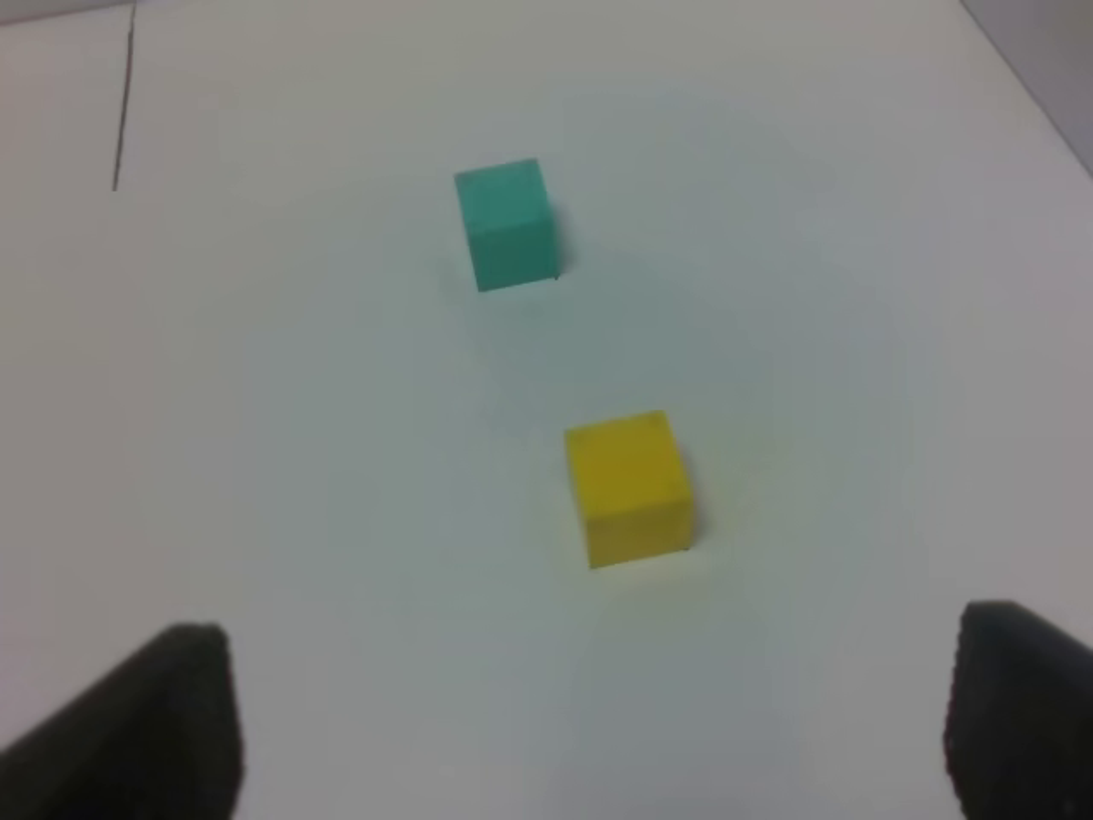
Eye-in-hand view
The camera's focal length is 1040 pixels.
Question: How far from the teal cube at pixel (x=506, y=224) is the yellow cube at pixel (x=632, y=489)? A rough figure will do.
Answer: 150mm

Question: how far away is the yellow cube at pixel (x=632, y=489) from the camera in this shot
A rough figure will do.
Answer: 371mm

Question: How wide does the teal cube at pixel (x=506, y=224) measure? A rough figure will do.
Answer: 40mm

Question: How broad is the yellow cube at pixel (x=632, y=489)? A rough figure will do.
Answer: 41mm

